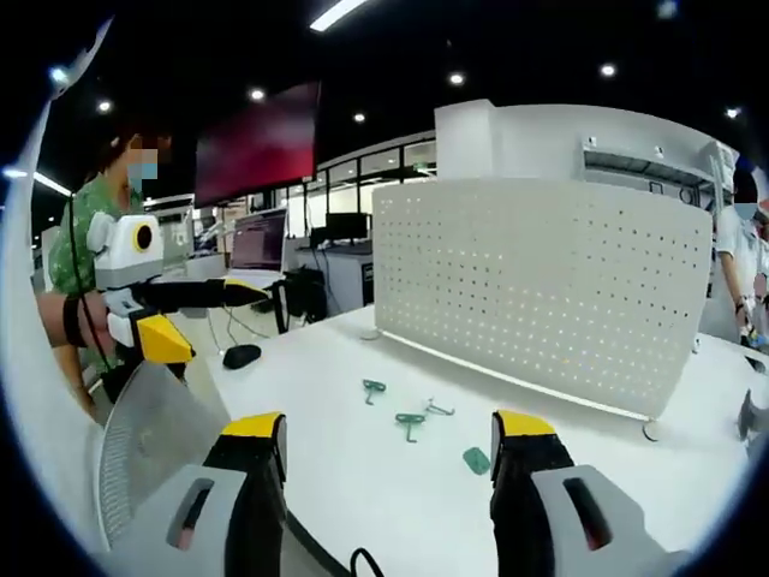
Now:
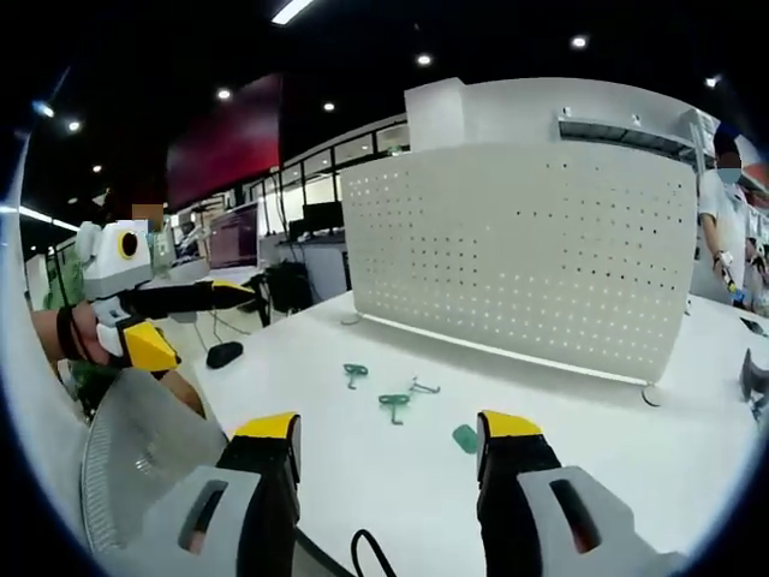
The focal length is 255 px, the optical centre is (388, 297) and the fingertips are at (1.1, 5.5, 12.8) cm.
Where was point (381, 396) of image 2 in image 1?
[398, 414]
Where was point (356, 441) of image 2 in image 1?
[370, 456]
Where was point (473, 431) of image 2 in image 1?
[484, 451]
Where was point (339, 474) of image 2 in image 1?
[352, 486]
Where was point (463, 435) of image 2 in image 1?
[473, 457]
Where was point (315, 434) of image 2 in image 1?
[330, 445]
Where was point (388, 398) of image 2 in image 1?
[404, 417]
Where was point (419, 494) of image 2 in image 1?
[429, 511]
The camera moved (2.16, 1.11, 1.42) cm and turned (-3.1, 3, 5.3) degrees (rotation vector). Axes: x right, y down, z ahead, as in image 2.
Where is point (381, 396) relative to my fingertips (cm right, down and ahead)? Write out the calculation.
In image 1: (398, 414)
Lens distortion: too large to triangulate
Depth ≈ 34.5 cm
Right of the camera ≈ -0.9 cm
Down from the camera ≈ 14.1 cm
Offset = (right, down, depth) - fingertips = (-0.9, 14.1, 34.5) - (1.1, 5.5, 12.8) = (-2.0, 8.6, 21.7) cm
Between the fingers? no
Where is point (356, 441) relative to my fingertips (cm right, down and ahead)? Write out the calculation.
In image 1: (370, 456)
Lens distortion: too large to triangulate
Depth ≈ 28.8 cm
Right of the camera ≈ -4.1 cm
Down from the camera ≈ 18.6 cm
Offset = (right, down, depth) - fingertips = (-4.1, 18.6, 28.8) - (1.1, 5.5, 12.8) = (-5.2, 13.1, 16.0) cm
Between the fingers? no
